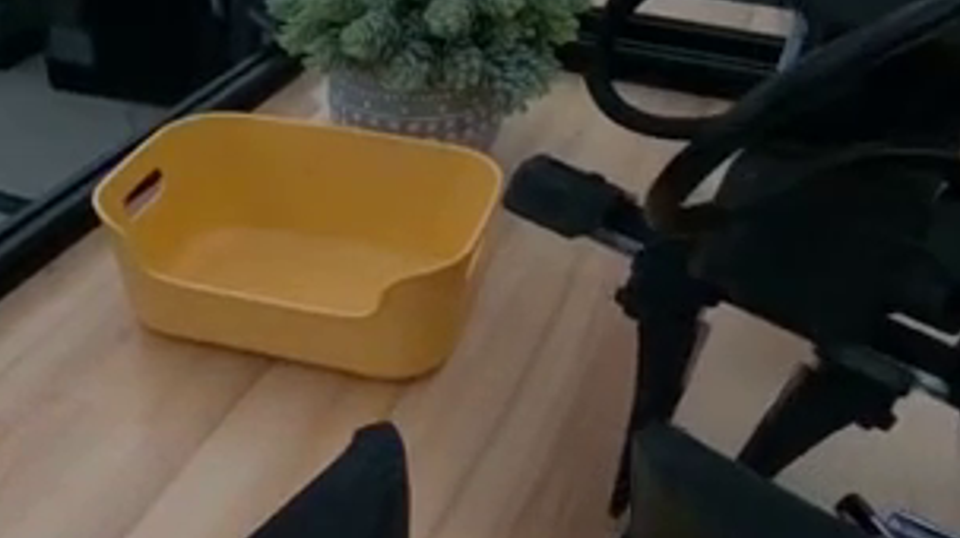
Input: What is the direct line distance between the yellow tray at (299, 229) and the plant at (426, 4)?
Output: 11.8 centimeters
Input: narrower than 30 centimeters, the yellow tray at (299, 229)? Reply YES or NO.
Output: YES
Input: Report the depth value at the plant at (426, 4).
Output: 46.7 centimeters
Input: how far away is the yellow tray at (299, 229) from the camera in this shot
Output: 48.2 centimeters
